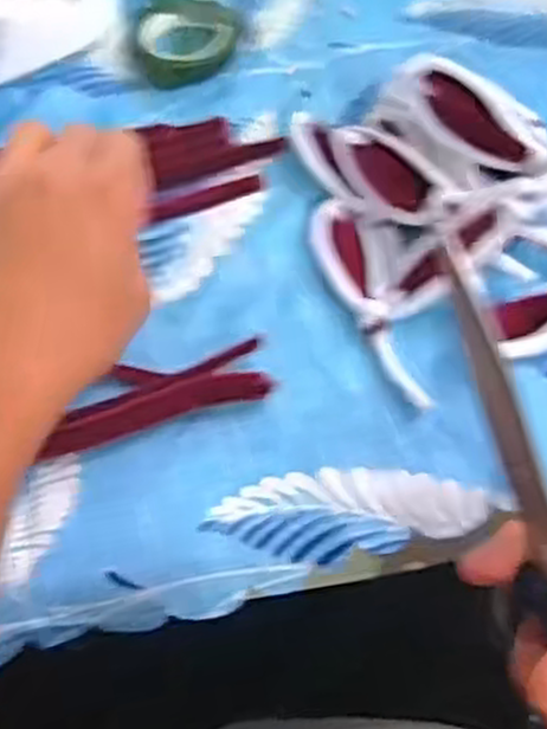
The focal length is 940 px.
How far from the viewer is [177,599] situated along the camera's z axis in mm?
387

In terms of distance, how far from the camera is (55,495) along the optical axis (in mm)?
404

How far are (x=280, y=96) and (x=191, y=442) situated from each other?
21.8 centimetres

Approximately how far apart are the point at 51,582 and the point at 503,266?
0.810 ft

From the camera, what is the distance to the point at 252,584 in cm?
38.6

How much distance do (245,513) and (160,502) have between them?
0.037 m

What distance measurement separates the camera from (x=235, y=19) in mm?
575

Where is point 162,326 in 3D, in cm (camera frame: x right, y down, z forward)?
(-5.3, -1.7, 45.6)

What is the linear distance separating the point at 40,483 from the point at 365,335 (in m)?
0.161

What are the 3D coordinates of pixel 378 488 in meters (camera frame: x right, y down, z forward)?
(0.045, 0.054, 0.398)

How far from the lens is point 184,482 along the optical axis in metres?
0.405

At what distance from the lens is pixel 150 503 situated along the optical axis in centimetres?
39.9

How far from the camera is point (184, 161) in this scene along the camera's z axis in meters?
0.511

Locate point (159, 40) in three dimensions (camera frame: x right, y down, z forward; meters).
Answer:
(-0.065, -0.182, 0.560)

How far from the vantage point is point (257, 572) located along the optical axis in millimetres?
386

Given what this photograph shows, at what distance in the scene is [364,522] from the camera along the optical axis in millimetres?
389
